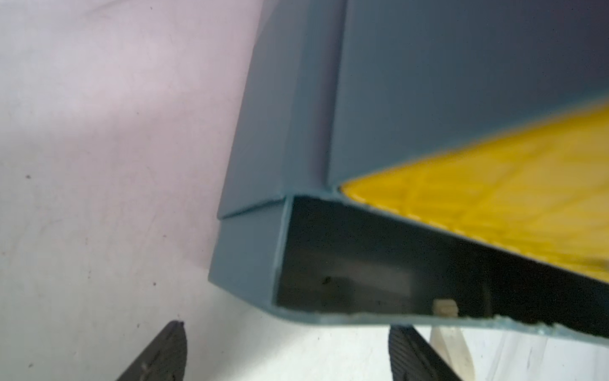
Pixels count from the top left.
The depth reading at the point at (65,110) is 3.6 in.
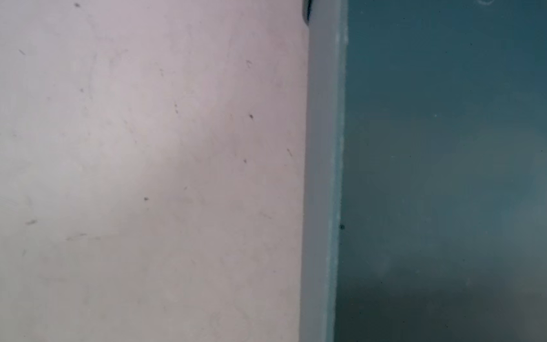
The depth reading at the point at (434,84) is 5.5 in.
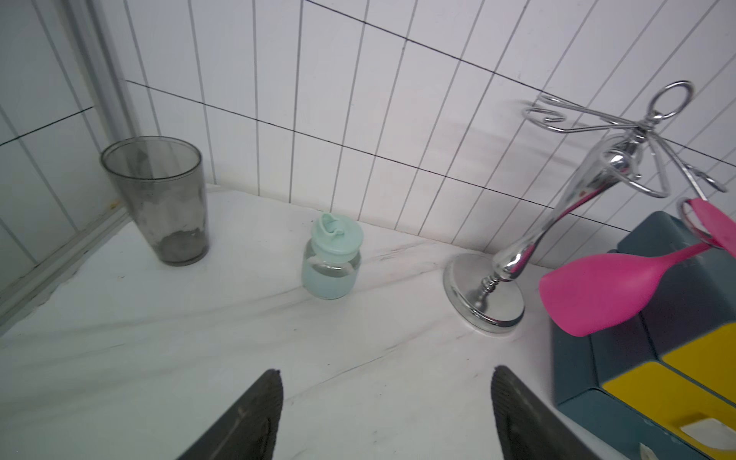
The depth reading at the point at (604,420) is 12.5 in.
